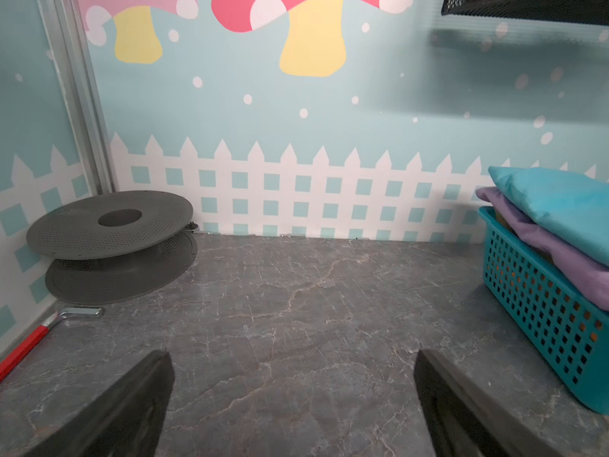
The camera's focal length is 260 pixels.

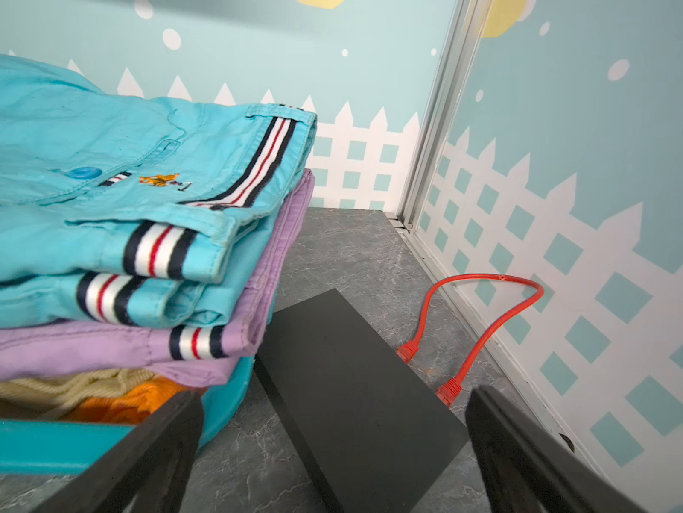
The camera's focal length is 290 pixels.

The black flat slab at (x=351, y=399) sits 20.9cm from the camera.
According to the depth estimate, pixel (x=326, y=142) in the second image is 48.6cm from the camera.
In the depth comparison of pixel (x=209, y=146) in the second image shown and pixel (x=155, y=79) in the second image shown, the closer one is pixel (x=209, y=146) in the second image shown.
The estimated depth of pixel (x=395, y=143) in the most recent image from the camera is 51.8cm.
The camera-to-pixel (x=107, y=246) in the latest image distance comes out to 9.7cm.
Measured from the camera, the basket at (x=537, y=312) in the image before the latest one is 31.2cm away.
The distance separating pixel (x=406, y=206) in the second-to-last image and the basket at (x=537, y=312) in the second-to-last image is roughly 27.1cm.
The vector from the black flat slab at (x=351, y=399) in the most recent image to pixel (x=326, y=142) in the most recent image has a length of 39.4cm.
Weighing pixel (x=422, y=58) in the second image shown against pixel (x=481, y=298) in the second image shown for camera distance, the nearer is pixel (x=481, y=298) in the second image shown.
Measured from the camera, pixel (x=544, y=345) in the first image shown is 30.8cm away.
